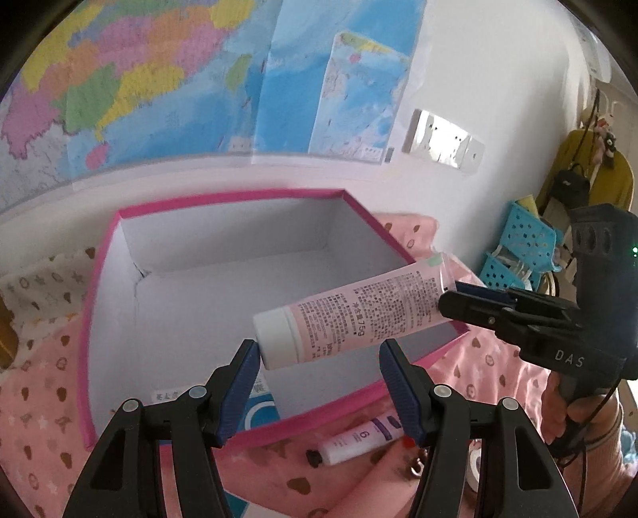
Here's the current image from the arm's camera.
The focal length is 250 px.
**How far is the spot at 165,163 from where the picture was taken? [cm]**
approximately 22.4cm

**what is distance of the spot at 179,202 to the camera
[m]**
approximately 0.231m

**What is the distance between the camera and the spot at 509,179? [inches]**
approximately 21.3in

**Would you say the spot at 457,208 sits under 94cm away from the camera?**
yes

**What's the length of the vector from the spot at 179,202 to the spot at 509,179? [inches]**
approximately 32.7in

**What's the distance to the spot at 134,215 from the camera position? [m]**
approximately 0.211m

